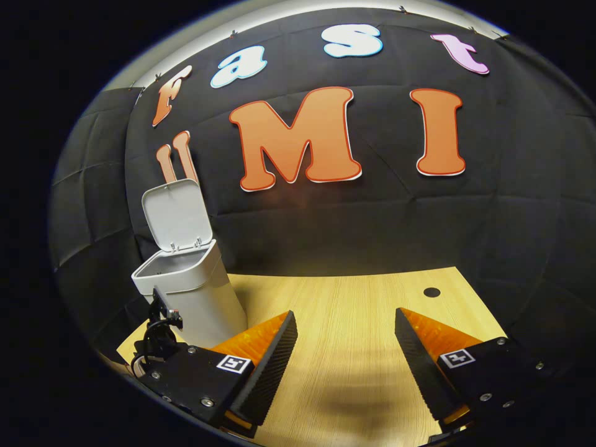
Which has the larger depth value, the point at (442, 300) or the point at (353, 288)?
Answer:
The point at (353, 288)
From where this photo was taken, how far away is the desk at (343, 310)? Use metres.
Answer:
~0.495 m
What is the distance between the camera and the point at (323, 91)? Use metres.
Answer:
~0.379 m
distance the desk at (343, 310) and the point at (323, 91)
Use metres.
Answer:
~0.649 m
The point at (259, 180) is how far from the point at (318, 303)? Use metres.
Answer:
~0.429 m
